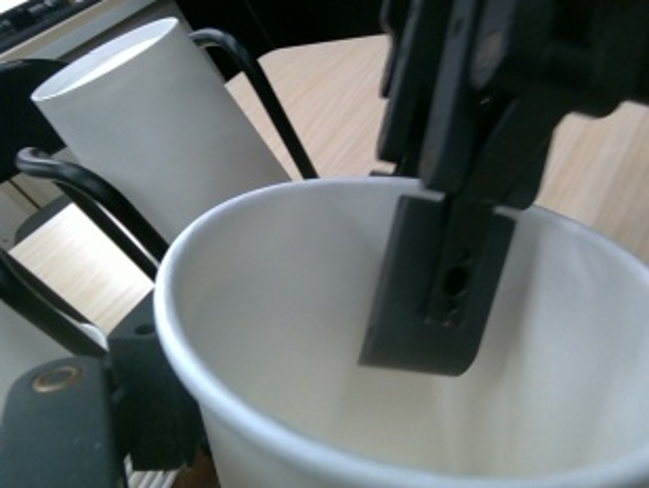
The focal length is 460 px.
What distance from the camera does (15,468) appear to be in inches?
1.96

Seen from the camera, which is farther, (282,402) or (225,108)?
(225,108)

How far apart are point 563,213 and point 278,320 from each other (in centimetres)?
18.0

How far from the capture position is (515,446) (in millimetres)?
88

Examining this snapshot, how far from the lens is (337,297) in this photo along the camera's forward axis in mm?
100

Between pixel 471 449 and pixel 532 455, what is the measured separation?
1.7 centimetres

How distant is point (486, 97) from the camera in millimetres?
71

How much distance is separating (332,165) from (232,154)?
180mm

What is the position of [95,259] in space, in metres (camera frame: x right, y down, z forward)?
(-0.185, 0.013, 0.380)

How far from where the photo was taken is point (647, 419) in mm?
58

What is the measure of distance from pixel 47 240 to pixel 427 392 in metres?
0.449

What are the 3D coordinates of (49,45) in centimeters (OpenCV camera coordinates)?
(-77.5, -56.1, 132.0)

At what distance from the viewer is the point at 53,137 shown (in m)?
0.864

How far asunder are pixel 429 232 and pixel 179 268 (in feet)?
0.133

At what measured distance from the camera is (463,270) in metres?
0.076

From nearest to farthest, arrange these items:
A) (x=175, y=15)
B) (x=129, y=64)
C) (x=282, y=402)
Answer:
(x=282, y=402), (x=129, y=64), (x=175, y=15)

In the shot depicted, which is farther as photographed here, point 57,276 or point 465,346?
point 57,276

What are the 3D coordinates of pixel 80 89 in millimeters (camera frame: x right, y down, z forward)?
(-72, -46, 137)

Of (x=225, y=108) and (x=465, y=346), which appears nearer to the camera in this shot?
(x=465, y=346)

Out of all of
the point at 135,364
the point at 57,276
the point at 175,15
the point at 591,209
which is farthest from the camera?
the point at 175,15

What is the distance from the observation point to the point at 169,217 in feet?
0.530

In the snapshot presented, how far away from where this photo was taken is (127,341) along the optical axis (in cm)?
6.9

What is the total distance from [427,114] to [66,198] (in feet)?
4.012
